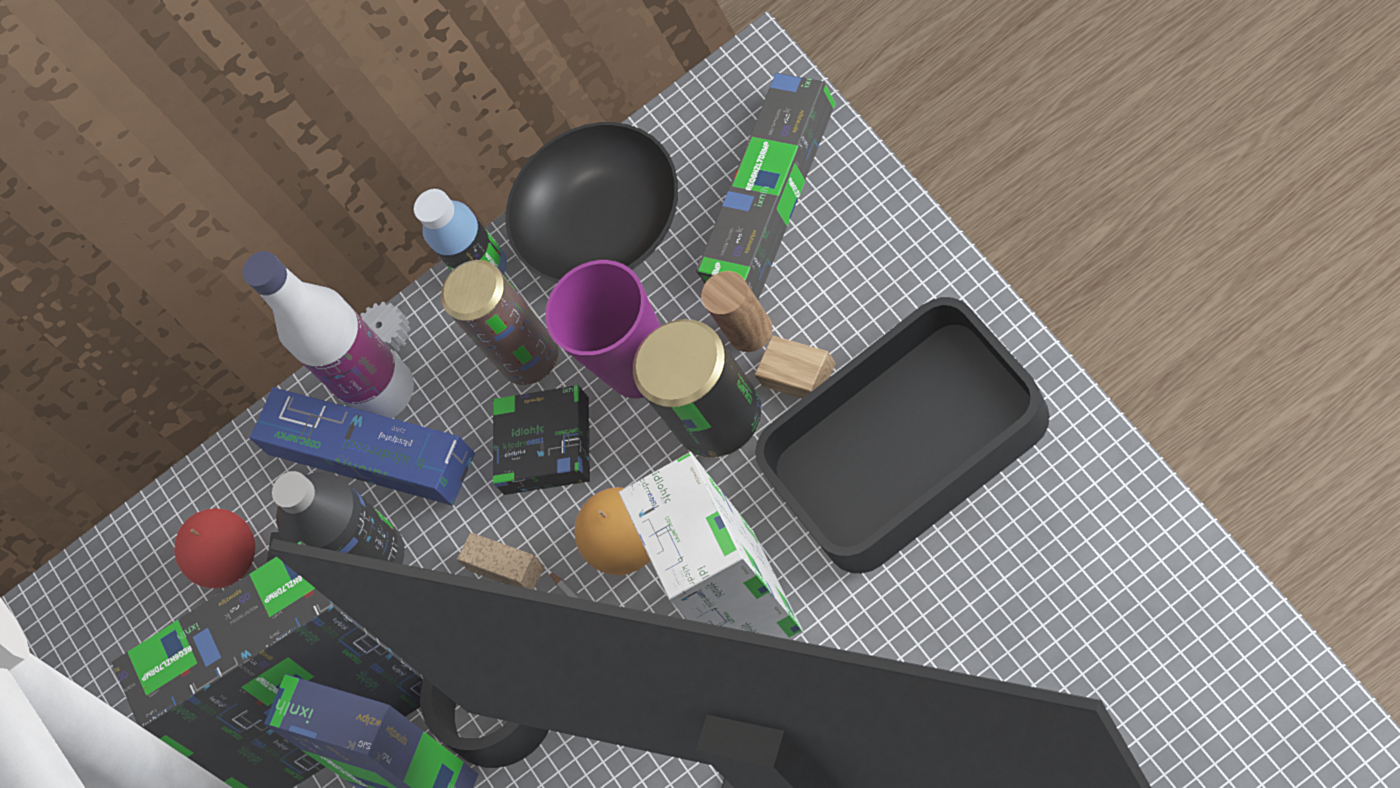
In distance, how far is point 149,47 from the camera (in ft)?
7.831

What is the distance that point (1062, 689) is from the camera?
6.668ft

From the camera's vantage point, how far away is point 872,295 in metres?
2.218

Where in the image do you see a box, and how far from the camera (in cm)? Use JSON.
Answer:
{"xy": [363, 739], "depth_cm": 199.4}

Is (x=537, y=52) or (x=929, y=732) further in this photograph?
(x=537, y=52)

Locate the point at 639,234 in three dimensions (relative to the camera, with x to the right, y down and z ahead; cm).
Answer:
(-5.1, -13.3, 230.6)

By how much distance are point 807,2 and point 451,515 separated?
3.988 ft

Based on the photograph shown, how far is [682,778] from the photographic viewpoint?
82.53 inches

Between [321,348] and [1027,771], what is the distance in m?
0.753

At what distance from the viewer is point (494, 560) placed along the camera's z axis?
7.196ft

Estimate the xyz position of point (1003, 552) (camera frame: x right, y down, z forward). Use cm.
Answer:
(23.0, 12.0, 209.1)

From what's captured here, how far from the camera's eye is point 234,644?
2.024m

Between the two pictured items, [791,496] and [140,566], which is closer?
[791,496]

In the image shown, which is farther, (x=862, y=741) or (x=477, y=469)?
(x=477, y=469)

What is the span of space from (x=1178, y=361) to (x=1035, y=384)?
34.66 inches

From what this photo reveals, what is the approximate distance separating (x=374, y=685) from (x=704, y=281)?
0.424 m

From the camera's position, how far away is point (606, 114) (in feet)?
9.200

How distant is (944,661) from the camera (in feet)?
6.791
